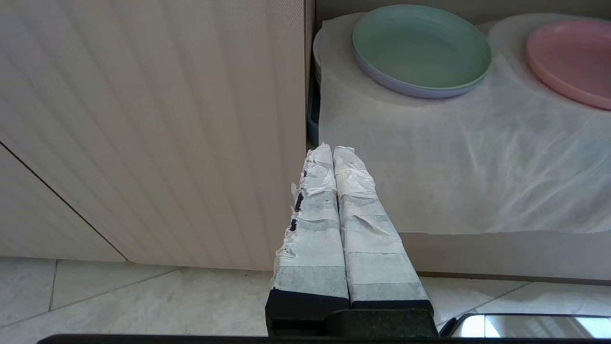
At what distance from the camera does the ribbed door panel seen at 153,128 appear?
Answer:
0.358 meters
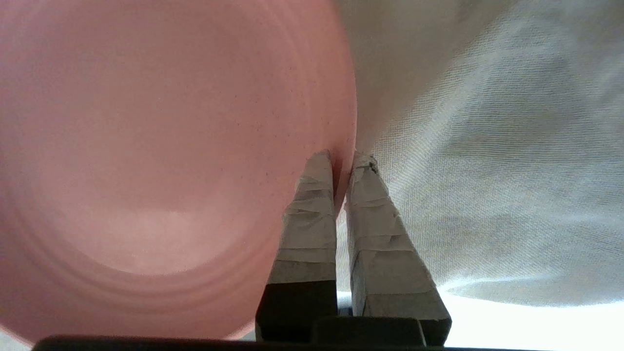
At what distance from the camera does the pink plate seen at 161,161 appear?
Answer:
0.176 meters
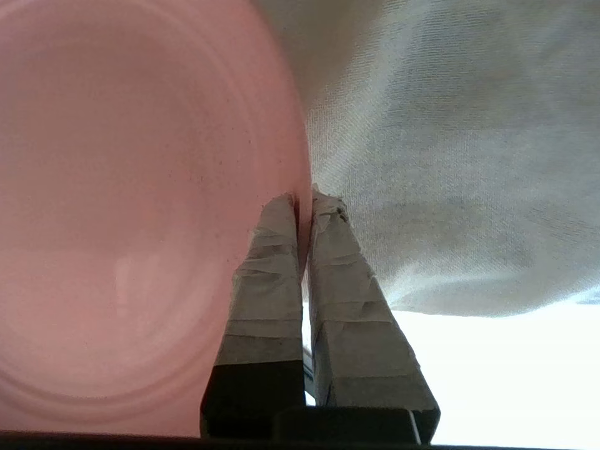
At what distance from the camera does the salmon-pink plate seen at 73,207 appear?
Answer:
0.173 meters
